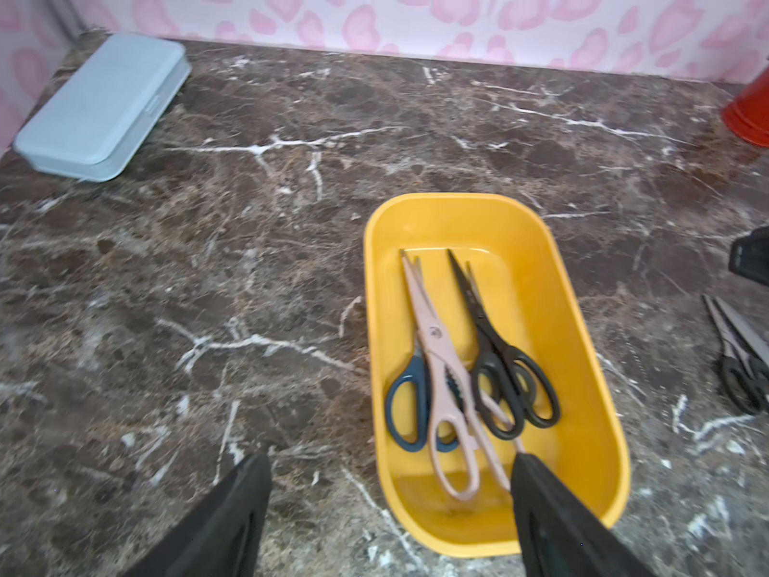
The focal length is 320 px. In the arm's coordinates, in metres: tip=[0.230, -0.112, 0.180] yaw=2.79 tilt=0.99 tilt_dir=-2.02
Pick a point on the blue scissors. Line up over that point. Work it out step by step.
Blue scissors: at (415, 375)
Going straight down, the gripper lands at: (356, 475)
Gap right in the picture ≈ 0.044 m
Gap up in the picture ≈ 0.067 m
Picture right, in the arm's axes = (cos(yaw), sin(yaw)) = (cos(2.79), sin(2.79)) = (-0.939, 0.344)
Picture up, in the arm's axes = (-sin(yaw), cos(yaw)) = (-0.344, -0.939)
Move = gap right × picture right + gap up × picture up = 0.044 × (-0.939, 0.344) + 0.067 × (-0.344, -0.939) = (-0.064, -0.048) m
Goal = tip + move = (0.230, -0.112) + (-0.064, -0.048) = (0.166, -0.160) m
Distance to move = √((-0.064)² + (-0.048)²) = 0.080 m
Already lined up (within 0.02 m)? 0.080 ≥ 0.02, so no
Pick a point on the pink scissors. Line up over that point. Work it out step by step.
Pink scissors: at (443, 359)
Going straight down, the gripper lands at: (356, 475)
Gap right in the picture ≈ 0.066 m
Gap up in the picture ≈ 0.079 m
Picture right, in the arm's axes = (cos(yaw), sin(yaw)) = (cos(2.79), sin(2.79)) = (-0.939, 0.344)
Picture up, in the arm's axes = (-sin(yaw), cos(yaw)) = (-0.344, -0.939)
Move = gap right × picture right + gap up × picture up = 0.066 × (-0.939, 0.344) + 0.079 × (-0.344, -0.939) = (-0.089, -0.051) m
Goal = tip + move = (0.230, -0.112) + (-0.089, -0.051) = (0.141, -0.163) m
Distance to move = √((-0.089)² + (-0.051)²) = 0.103 m
Already lined up (within 0.02 m)? 0.103 ≥ 0.02, so no
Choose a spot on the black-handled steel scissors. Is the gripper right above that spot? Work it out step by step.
Black-handled steel scissors: at (511, 369)
Going straight down, the gripper lands at: (356, 475)
Gap right in the picture ≈ 0.123 m
Gap up in the picture ≈ 0.072 m
Picture right, in the arm's axes = (cos(yaw), sin(yaw)) = (cos(2.79), sin(2.79)) = (-0.939, 0.344)
Picture up, in the arm's axes = (-sin(yaw), cos(yaw)) = (-0.344, -0.939)
Move = gap right × picture right + gap up × picture up = 0.123 × (-0.939, 0.344) + 0.072 × (-0.344, -0.939) = (-0.140, -0.025) m
Goal = tip + move = (0.230, -0.112) + (-0.140, -0.025) = (0.090, -0.137) m
Distance to move = √((-0.140)² + (-0.025)²) = 0.142 m
Lined up (within 0.02 m)? 0.142 ≥ 0.02, so no
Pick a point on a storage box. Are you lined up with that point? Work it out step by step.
Storage box: at (81, 139)
Going straight down, the gripper lands at: (356, 475)
Gap right in the picture ≈ -0.283 m
Gap up in the picture ≈ 0.269 m
Picture right, in the arm's axes = (cos(yaw), sin(yaw)) = (cos(2.79), sin(2.79)) = (-0.939, 0.344)
Picture up, in the arm's axes = (-sin(yaw), cos(yaw)) = (-0.344, -0.939)
Move = gap right × picture right + gap up × picture up = -0.283 × (-0.939, 0.344) + 0.269 × (-0.344, -0.939) = (0.173, -0.350) m
Goal = tip + move = (0.230, -0.112) + (0.173, -0.350) = (0.403, -0.462) m
Distance to move = √(0.173² + (-0.350)²) = 0.390 m
Lined up (within 0.02 m)? 0.390 ≥ 0.02, so no
